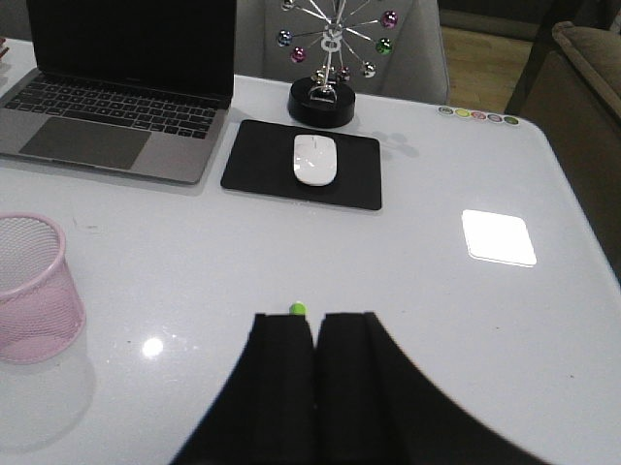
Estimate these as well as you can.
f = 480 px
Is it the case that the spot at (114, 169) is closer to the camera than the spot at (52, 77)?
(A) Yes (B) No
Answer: (A)
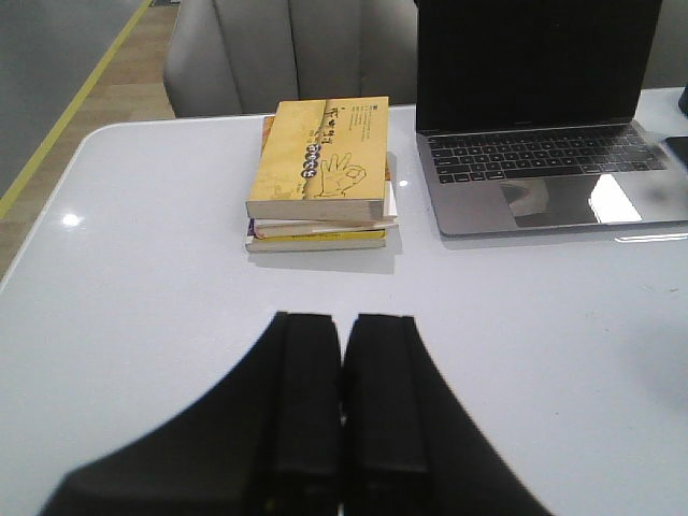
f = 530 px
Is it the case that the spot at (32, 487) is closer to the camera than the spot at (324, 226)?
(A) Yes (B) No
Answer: (A)
